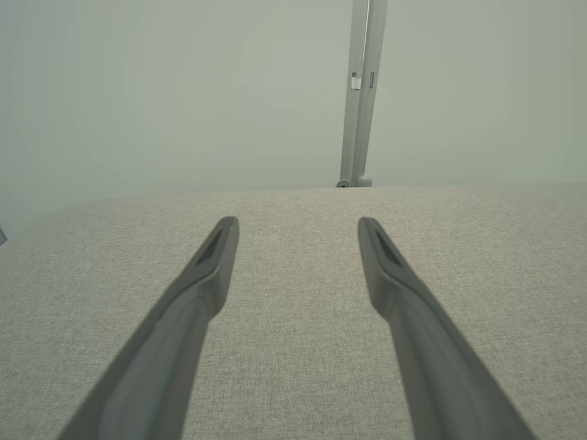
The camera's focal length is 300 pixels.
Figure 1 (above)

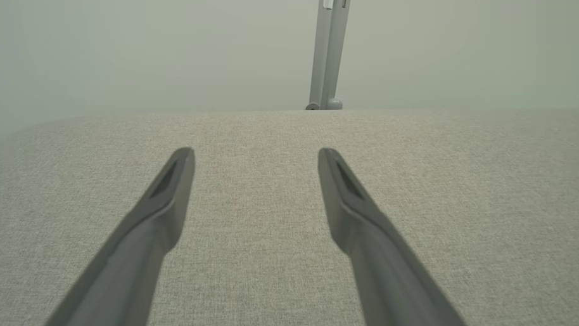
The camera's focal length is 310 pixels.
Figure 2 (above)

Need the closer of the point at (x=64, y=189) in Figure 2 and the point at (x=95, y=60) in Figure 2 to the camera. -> the point at (x=64, y=189) in Figure 2
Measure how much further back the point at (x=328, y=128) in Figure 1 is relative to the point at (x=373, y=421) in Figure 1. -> 52.0 centimeters
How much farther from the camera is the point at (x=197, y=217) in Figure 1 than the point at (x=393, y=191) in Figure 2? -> 7.0 centimeters
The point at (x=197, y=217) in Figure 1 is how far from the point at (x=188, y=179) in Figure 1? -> 41.1 centimeters
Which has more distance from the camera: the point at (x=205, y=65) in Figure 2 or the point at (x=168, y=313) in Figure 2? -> the point at (x=205, y=65) in Figure 2
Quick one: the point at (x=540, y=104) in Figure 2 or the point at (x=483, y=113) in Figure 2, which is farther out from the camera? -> the point at (x=540, y=104) in Figure 2
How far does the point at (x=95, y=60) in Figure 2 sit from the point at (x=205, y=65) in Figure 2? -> 25.9 centimeters
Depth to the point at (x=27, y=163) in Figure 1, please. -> 72.1 centimeters
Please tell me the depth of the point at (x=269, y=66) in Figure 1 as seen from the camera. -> 63.7 centimeters
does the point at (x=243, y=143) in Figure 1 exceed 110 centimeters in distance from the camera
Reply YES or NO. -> NO
